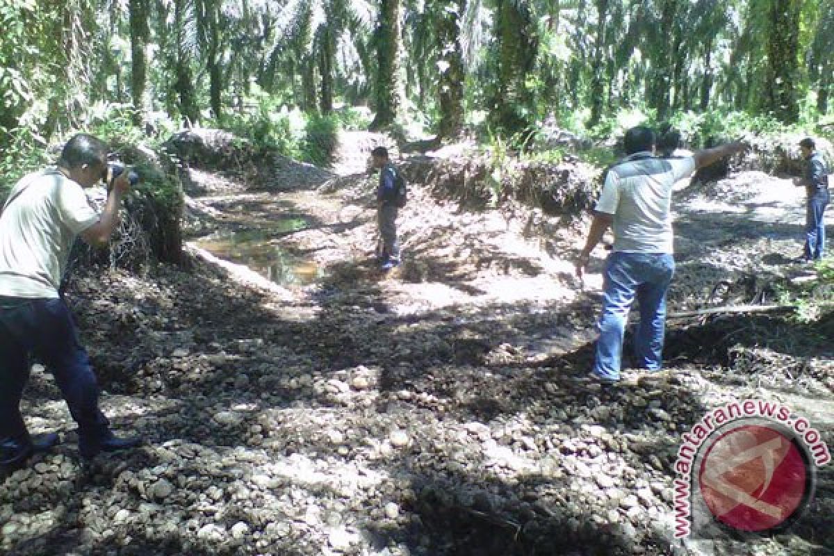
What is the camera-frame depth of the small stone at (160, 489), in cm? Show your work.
Edge pixels: (151, 498), (170, 482)
Physical size across the line of sight ≈ 12.6 cm
Apparent size = √((170 - 151)² + (498 - 482)²) = 25 px
Focal length ≈ 600 px
Depth = focal length · physical size / apparent size = 600 · 12.6 / 25 = 302.4 cm
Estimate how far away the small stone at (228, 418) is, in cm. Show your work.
Edge pixels: (213, 418), (243, 418)
Physical size across the line of sight ≈ 19.6 cm
Apparent size = 243 - 213 = 30 px
Depth = focal length · physical size / apparent size = 600 · 19.6 / 30 = 392.0 cm
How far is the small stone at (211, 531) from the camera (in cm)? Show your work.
Edge pixels: (198, 530), (225, 535)
Physical size across the line of sight ≈ 12.7 cm
Apparent size = √((225 - 198)² + (535 - 530)²) = 27 px
Depth = focal length · physical size / apparent size = 600 · 12.7 / 27 = 282.2 cm
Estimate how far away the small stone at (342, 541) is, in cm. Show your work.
Edge pixels: (327, 539), (357, 539)
Physical size across the line of sight ≈ 14.2 cm
Apparent size = 357 - 327 = 30 px
Depth = focal length · physical size / apparent size = 600 · 14.2 / 30 = 284.0 cm
